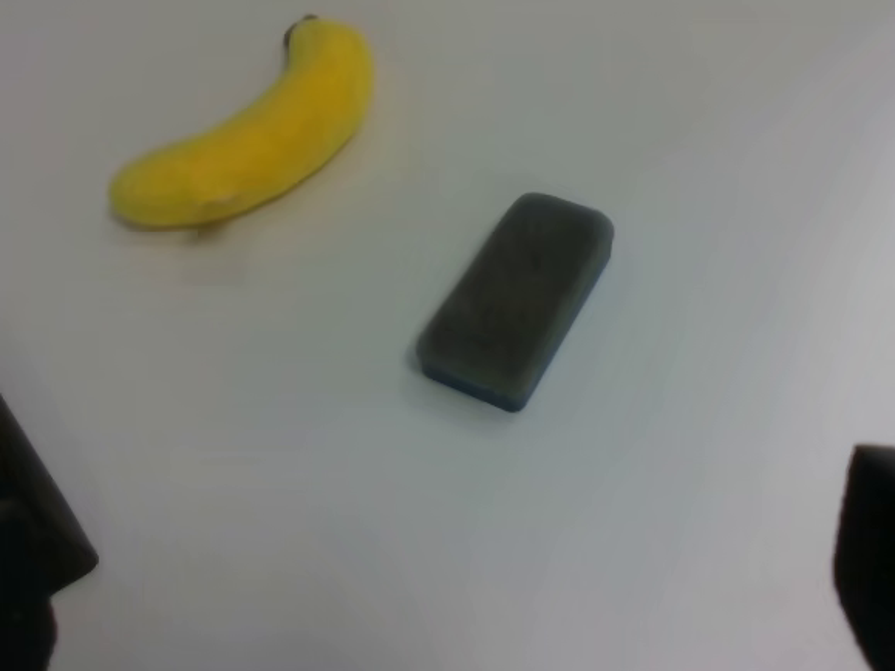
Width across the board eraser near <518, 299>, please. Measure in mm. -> Around 56 mm across.
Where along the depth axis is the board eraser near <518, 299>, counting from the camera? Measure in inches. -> About 17.1 in from the camera.
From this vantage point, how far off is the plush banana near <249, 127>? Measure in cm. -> I'd estimate 48.9 cm.
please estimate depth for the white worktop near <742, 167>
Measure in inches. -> About 19.8 in.
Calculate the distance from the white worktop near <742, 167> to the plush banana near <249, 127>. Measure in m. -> The distance is about 0.258 m.
